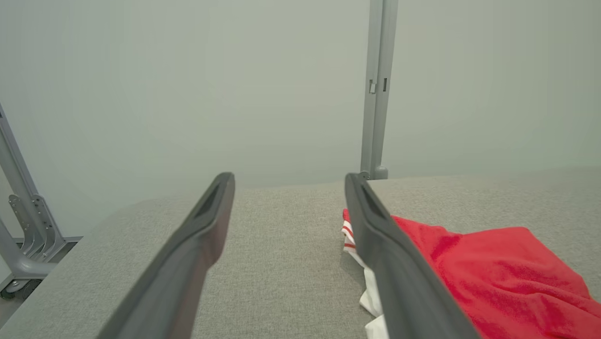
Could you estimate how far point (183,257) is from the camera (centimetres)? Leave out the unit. 6.8
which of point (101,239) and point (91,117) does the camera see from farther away point (91,117)
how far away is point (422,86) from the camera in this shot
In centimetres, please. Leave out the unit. 77.3
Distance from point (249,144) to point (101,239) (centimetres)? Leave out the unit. 44.9
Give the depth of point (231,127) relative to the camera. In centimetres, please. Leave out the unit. 75.1
